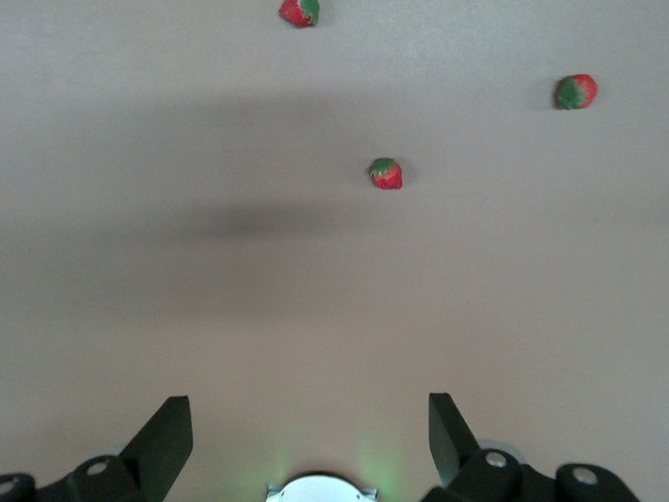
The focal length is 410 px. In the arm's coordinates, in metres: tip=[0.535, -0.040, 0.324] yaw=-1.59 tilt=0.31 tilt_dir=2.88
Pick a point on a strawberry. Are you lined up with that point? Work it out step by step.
Strawberry: at (577, 89)
Where the gripper would land: (345, 190)
Offset right in the image ≈ 0.221 m
Offset up in the image ≈ 0.104 m
Image right, in the arm's axes = (cos(yaw), sin(yaw)) = (cos(-1.59), sin(-1.59)) = (-0.019, -1.000)
Image up, in the arm's axes = (-sin(yaw), cos(yaw)) = (1.000, -0.019)
Move = offset right × image right + offset up × image up = 0.221 × (-0.019, -1.000) + 0.104 × (1.000, -0.019) = (0.100, -0.223) m
Target = tip + move = (0.535, -0.040) + (0.100, -0.223) = (0.635, -0.263) m
Distance to move = √(0.100² + (-0.223)²) = 0.244 m
Lined up (within 0.02 m)? 0.244 ≥ 0.02, so no
